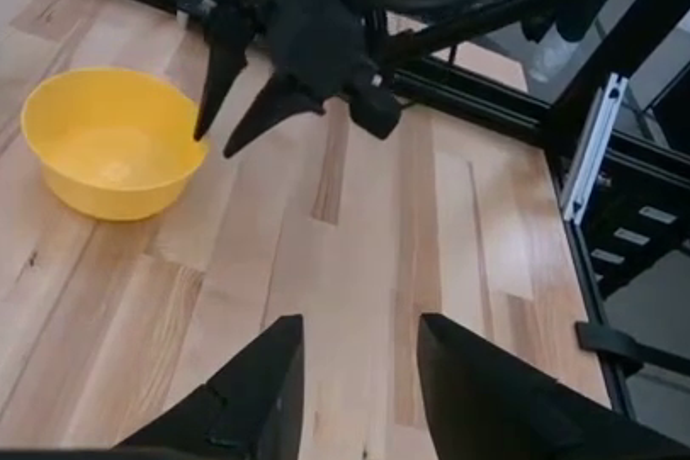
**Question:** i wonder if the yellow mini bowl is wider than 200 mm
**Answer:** No

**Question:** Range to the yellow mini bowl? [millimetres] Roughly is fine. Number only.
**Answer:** 400

